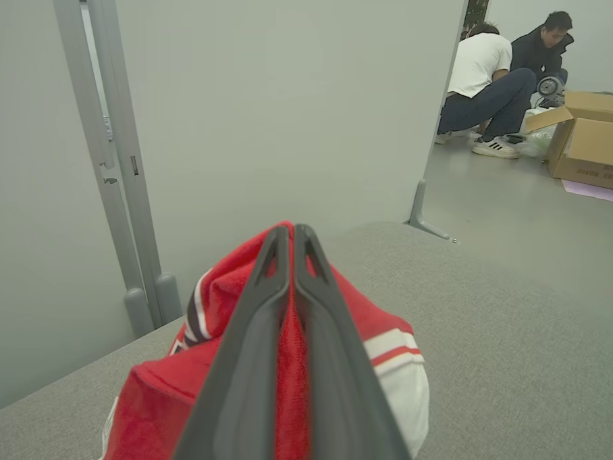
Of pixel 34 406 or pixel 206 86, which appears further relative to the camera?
pixel 206 86

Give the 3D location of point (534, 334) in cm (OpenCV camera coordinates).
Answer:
(30.8, 14.2, 47.3)

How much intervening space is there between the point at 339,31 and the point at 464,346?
691 mm

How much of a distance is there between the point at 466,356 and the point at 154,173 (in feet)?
1.81

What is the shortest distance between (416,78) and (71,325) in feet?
3.69

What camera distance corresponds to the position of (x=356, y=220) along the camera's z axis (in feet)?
3.65

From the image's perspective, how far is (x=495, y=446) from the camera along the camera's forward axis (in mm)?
326

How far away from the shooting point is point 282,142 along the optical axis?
2.493 feet

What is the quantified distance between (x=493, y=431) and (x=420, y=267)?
28.4 cm

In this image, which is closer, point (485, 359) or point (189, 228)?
point (485, 359)

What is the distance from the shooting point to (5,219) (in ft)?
1.40

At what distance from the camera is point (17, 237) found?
0.45m

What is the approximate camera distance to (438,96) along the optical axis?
1.16 meters

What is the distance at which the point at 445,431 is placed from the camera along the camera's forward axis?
33.0 centimetres

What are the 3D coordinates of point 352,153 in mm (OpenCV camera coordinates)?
(133, -223, 970)

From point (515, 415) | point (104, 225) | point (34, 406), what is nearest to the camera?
point (34, 406)

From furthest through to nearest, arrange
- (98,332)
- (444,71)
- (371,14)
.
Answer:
(444,71) → (371,14) → (98,332)

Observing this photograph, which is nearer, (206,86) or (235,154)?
(206,86)

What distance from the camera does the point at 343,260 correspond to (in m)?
0.59

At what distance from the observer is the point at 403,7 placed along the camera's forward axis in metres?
0.87

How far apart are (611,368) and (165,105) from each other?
74.1 cm

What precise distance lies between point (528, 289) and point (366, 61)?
64.0 centimetres

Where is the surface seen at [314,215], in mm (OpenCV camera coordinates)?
(23, -41, 958)
